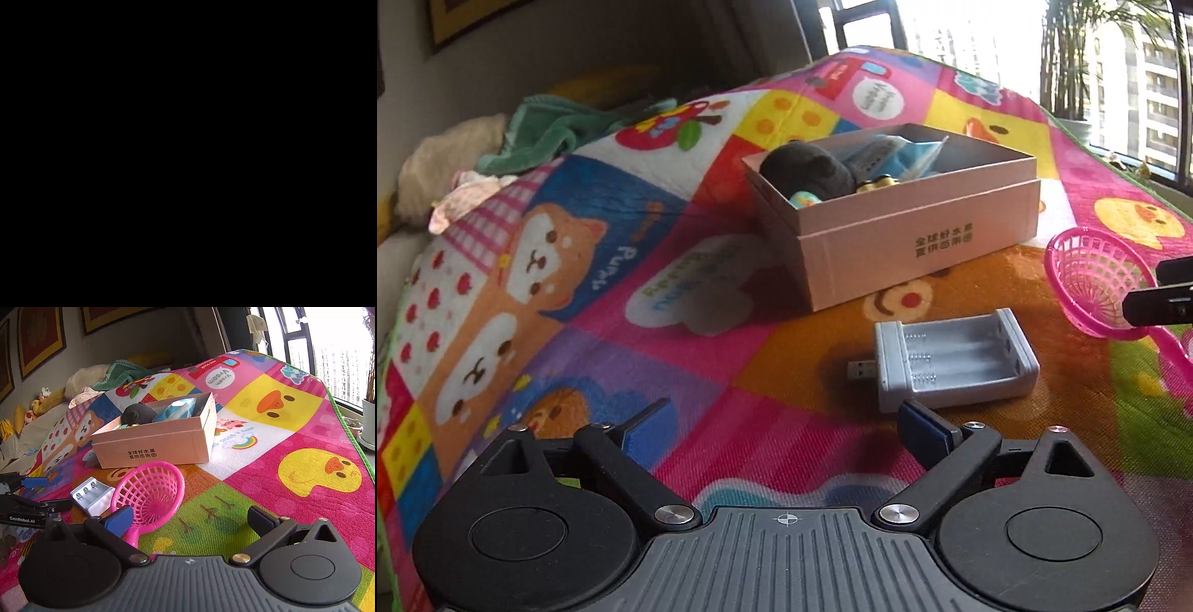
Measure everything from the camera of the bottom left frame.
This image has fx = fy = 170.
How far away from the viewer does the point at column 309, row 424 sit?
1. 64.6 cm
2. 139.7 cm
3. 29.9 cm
3.
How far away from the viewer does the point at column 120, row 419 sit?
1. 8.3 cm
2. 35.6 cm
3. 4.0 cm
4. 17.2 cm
2.
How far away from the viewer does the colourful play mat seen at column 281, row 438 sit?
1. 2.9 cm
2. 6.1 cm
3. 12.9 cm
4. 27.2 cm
4.
